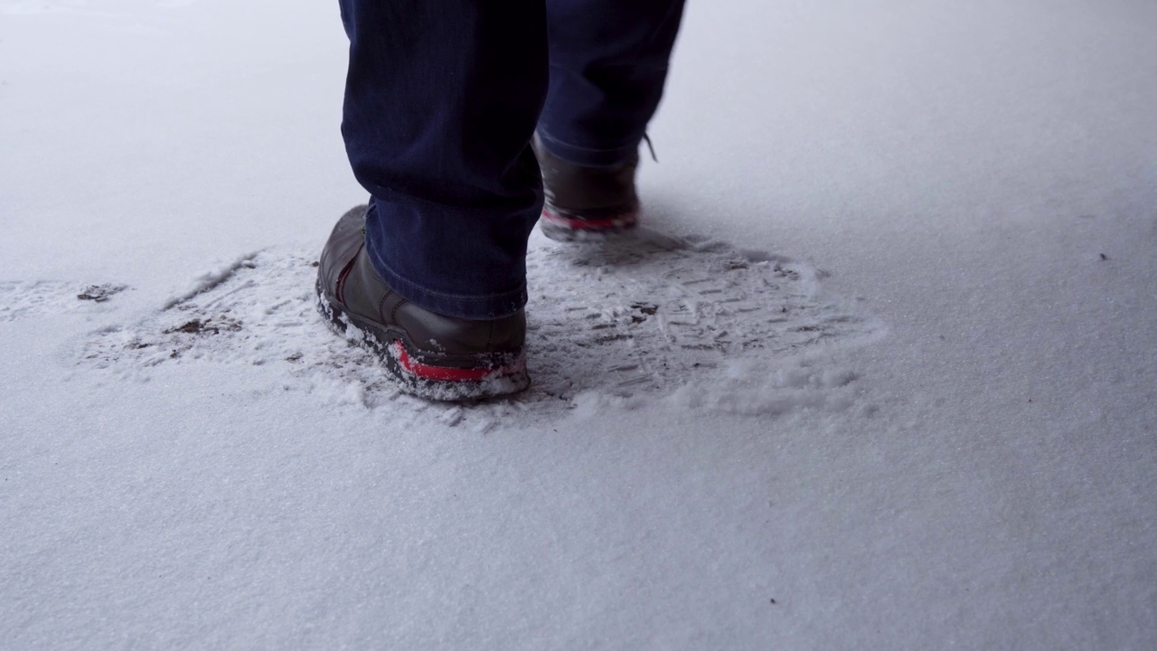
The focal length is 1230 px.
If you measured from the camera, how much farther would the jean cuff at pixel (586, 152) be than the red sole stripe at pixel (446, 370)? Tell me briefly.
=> Estimated 0.34m.
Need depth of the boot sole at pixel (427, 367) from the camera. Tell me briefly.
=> The camera is 1.34m from the boot sole at pixel (427, 367).
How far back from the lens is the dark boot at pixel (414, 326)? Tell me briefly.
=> Around 1.34m.
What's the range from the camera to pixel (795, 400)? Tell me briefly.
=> It's about 1.35m away.
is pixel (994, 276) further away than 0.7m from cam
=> yes
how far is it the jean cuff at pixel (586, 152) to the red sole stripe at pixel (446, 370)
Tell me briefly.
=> Just about 0.47m.
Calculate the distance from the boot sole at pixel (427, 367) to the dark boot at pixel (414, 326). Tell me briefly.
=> Just about 0.05m.
